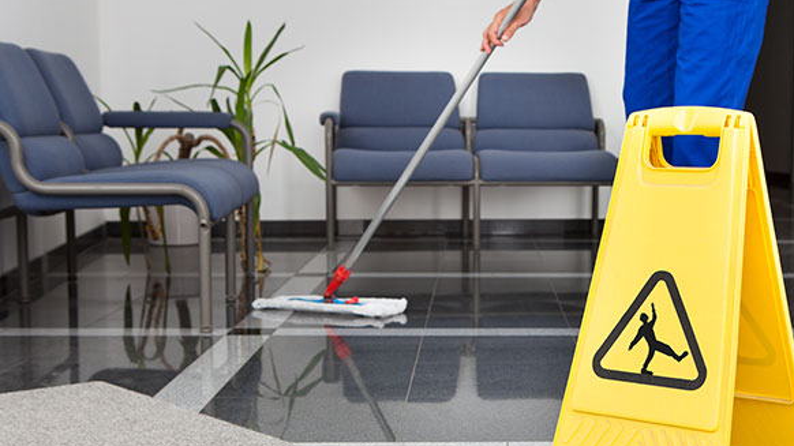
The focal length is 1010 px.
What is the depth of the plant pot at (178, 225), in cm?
456.6
